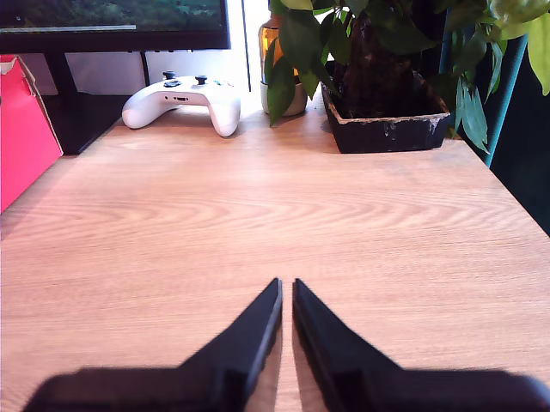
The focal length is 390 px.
is the spot at (163, 50) closer than 600 millimeters to the camera
(yes/no)

Yes.

Looking at this photo, what's the depth of the spot at (158, 76) in millimetres?

608 millimeters.

Check whether the distance from the camera to the spot at (52, 217) exceeds 700 millimeters. (yes/no)

No.

Estimate the camera's range to the spot at (448, 354). (in millimetres)

234 millimeters.

What's the camera's distance to the spot at (245, 221) in millimetres?

348 millimeters.

Which lies at a shorter distance from the camera: the spot at (379, 287) or the spot at (388, 349)?

The spot at (388, 349).

The spot at (245, 221) is how far from the spot at (52, 217) in millimetres?

180 millimeters.

